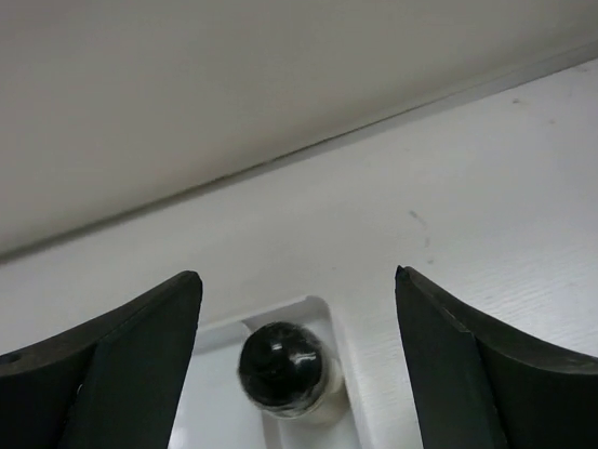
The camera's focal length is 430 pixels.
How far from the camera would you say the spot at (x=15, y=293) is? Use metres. 0.525 metres.
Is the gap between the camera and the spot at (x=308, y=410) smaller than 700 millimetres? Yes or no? Yes.
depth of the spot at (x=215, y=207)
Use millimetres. 504 millimetres.
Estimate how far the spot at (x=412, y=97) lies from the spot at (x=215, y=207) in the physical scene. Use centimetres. 26.3 centimetres.
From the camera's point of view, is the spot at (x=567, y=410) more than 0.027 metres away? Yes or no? Yes.
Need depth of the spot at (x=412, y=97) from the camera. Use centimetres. 49.4 centimetres.
